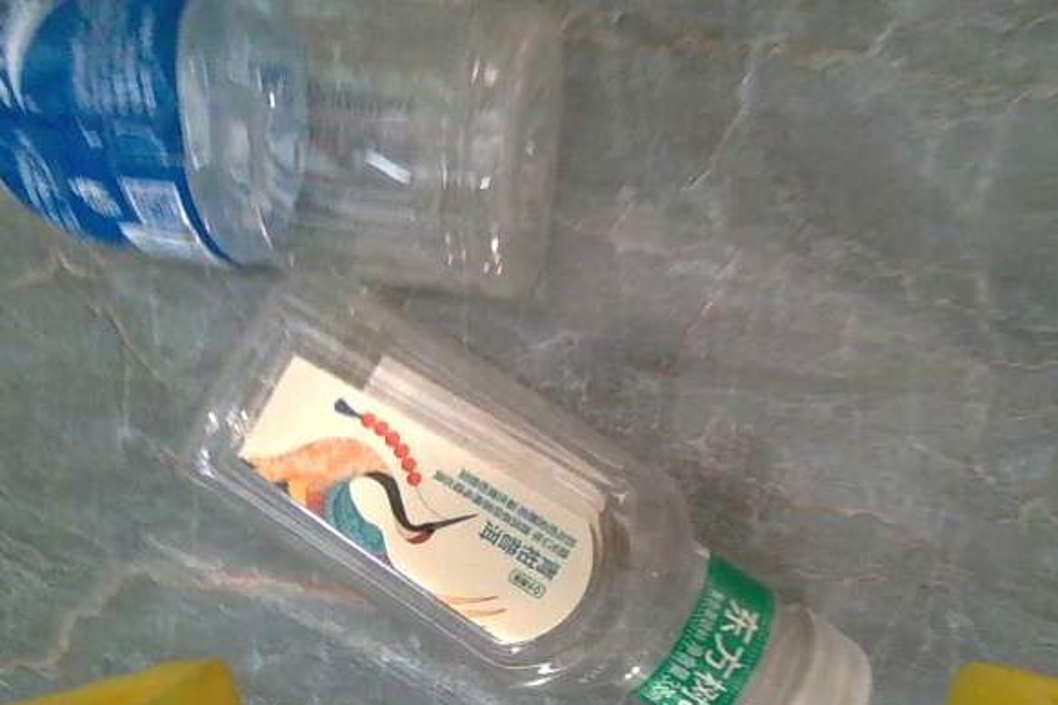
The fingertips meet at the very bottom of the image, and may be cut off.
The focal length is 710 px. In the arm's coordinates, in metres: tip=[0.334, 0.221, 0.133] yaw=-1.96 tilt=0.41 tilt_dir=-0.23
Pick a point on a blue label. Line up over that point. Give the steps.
Blue label: at (91, 119)
Going straight down, the gripper lands at: (609, 583)
Gap right in the picture: about -0.104 m
Gap up in the picture: about 0.096 m
Picture right, in the arm's axes = (cos(yaw), sin(yaw)) = (cos(-1.96), sin(-1.96)) = (-0.379, -0.925)
Picture up, in the arm's axes = (-sin(yaw), cos(yaw)) = (0.925, -0.379)
Move = gap right * picture right + gap up * picture up = -0.104 * (-0.379, -0.925) + 0.096 * (0.925, -0.379) = (0.128, 0.060) m
New position = tip + move = (0.334, 0.221) + (0.128, 0.060) = (0.462, 0.281) m
Distance to move = sqrt(0.128^2 + 0.060^2) = 0.141 m
Lined up to begin with (within 0.02 m)? 0.141 >= 0.02, so no
